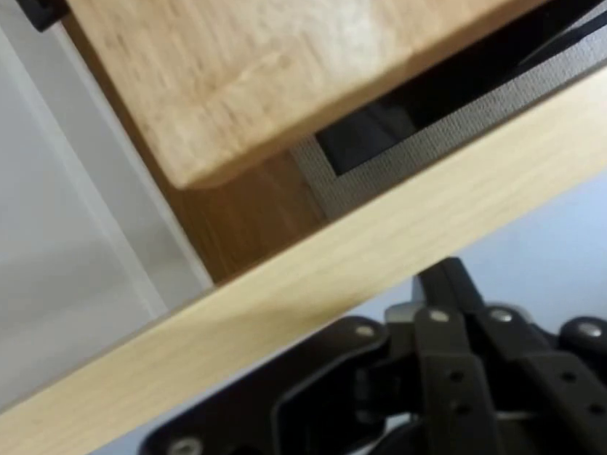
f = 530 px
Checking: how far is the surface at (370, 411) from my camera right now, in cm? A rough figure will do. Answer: Around 12 cm
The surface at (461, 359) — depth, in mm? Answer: Around 100 mm
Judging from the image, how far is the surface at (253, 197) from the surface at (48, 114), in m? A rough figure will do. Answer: Around 0.30 m
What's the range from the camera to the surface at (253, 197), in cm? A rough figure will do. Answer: Around 82 cm
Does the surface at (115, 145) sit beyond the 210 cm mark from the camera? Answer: No
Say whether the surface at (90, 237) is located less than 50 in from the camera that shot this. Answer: Yes
